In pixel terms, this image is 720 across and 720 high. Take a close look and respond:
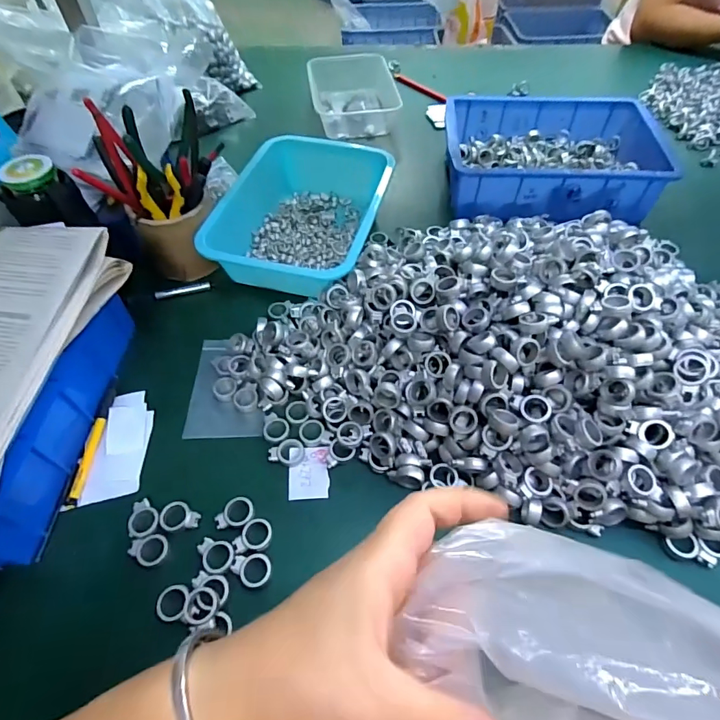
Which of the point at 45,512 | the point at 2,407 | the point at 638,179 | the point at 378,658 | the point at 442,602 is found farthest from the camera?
the point at 638,179

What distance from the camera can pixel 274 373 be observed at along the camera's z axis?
45.6 centimetres

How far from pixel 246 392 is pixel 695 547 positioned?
0.433 m

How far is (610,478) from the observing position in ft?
1.232

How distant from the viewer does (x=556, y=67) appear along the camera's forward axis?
1072mm

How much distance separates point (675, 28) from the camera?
3.046 ft

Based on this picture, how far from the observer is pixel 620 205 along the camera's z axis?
0.610 meters

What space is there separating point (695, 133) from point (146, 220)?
873 millimetres

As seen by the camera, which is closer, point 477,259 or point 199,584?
point 199,584

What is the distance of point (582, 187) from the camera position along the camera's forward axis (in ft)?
1.945

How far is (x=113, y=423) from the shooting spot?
45.0cm

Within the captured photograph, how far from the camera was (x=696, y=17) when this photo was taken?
2.935ft

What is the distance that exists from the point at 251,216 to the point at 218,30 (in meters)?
0.423

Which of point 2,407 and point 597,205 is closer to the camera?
point 2,407

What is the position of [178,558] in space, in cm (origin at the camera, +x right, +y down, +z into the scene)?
(-16.4, 17.9, 39.6)

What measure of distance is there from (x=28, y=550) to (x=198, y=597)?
0.159m

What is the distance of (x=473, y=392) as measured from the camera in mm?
401

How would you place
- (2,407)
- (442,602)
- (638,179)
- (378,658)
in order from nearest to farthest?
(378,658) → (442,602) → (2,407) → (638,179)

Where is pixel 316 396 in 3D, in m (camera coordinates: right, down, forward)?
(-0.045, 0.038, 0.456)

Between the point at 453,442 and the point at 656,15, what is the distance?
3.655ft

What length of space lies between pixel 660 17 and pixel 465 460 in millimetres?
1122

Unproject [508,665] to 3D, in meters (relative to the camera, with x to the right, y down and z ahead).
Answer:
(0.055, 0.114, 0.164)
